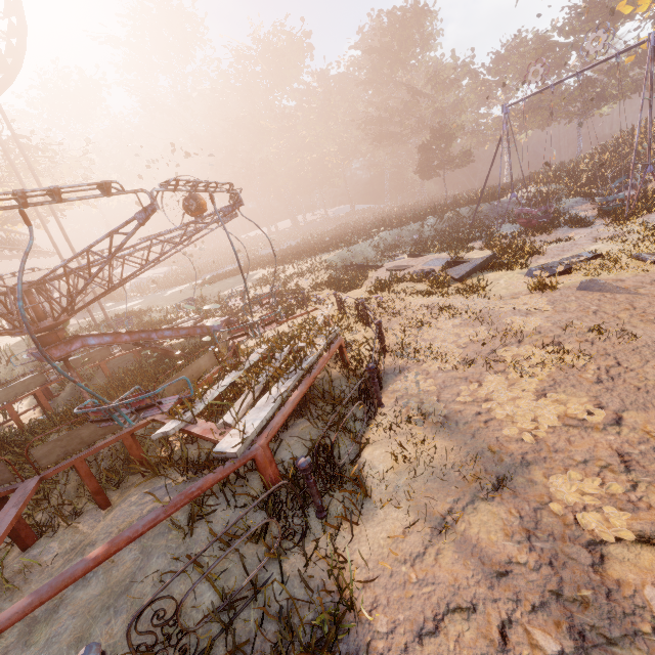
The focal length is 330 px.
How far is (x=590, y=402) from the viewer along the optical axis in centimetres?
405

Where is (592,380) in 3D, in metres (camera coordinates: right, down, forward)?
(3.57, 0.71, 4.42)

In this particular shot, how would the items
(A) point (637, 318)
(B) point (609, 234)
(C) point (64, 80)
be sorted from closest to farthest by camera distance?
(A) point (637, 318) → (B) point (609, 234) → (C) point (64, 80)

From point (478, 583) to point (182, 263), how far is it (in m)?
51.4

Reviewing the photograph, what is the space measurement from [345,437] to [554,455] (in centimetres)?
250

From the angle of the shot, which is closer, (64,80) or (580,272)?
(580,272)

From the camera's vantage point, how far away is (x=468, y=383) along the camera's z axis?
5.14m

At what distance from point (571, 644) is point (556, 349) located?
3.99 meters

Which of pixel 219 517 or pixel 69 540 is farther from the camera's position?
pixel 69 540

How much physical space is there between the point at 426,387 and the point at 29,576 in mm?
6170

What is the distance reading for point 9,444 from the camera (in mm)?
8094

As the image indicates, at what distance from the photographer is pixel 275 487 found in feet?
10.4

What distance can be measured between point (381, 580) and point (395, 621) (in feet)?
1.04

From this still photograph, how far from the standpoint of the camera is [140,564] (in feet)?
12.4

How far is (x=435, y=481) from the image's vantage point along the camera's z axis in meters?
3.60

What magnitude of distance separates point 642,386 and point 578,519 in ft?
7.72

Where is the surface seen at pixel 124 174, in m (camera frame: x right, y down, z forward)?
(-30.18, -22.73, 48.66)

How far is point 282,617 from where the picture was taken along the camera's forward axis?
2729mm

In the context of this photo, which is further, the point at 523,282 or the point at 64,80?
the point at 64,80

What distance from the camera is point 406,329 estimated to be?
7.81 metres

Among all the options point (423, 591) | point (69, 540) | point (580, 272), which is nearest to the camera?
point (423, 591)

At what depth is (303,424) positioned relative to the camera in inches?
216

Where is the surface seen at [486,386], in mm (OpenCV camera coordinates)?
(2365, 875, 4867)
